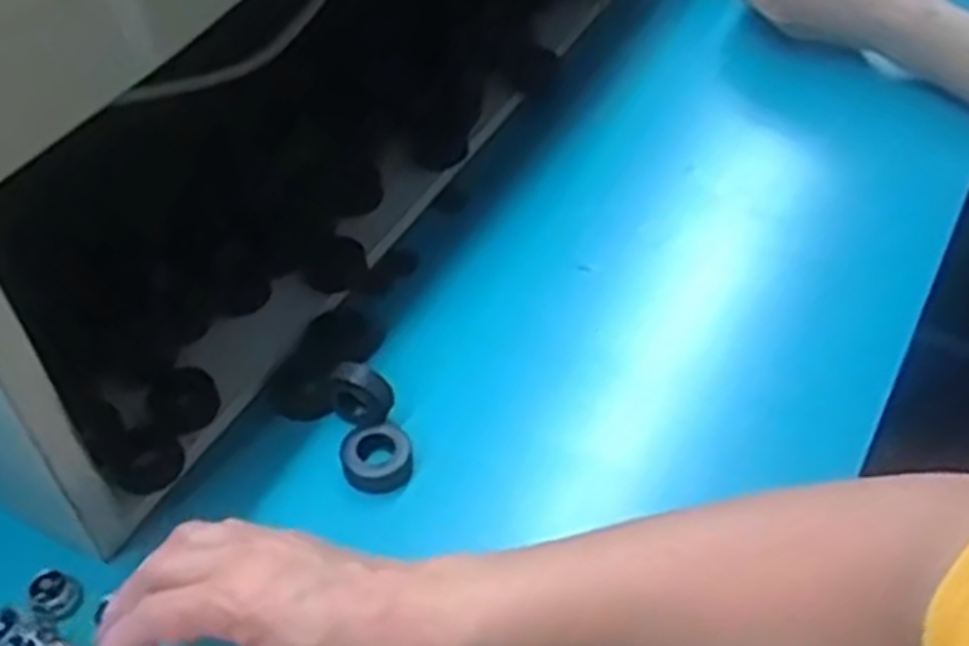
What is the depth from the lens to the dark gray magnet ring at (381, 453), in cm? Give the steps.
Edges: (339, 457), (413, 457)
Actual size across the line of sight ≈ 3.8 cm
Apparent size = 413 − 339 = 74 px
Focal length ≈ 1030 px
Depth = focal length × actual size ÷ apparent size = 1030 × 3.8 ÷ 74 = 52.9 cm
